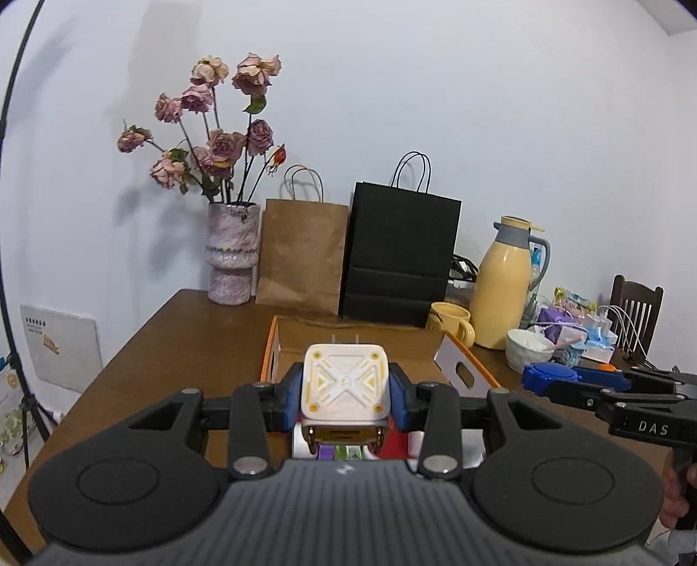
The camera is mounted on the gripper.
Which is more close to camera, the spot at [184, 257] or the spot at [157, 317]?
spot at [157, 317]
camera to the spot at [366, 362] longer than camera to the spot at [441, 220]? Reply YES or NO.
NO
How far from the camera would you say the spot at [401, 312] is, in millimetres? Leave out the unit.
801
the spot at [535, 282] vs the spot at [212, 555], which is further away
spot at [535, 282]
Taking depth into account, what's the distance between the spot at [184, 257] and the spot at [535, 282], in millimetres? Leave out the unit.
902
